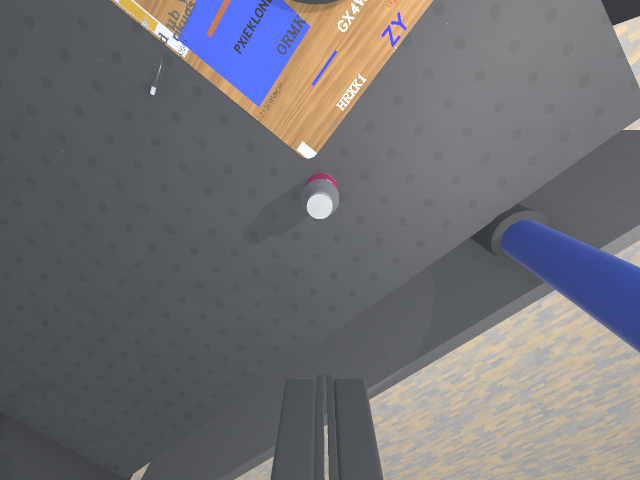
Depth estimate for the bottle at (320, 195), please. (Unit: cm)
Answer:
31.3cm.
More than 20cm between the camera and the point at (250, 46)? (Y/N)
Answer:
Y.
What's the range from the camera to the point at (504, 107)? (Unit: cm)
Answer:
37.6cm.
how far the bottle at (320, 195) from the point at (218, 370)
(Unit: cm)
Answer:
45.9cm.
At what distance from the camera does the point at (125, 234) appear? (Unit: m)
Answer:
0.458m.
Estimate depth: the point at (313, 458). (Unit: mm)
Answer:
67mm.
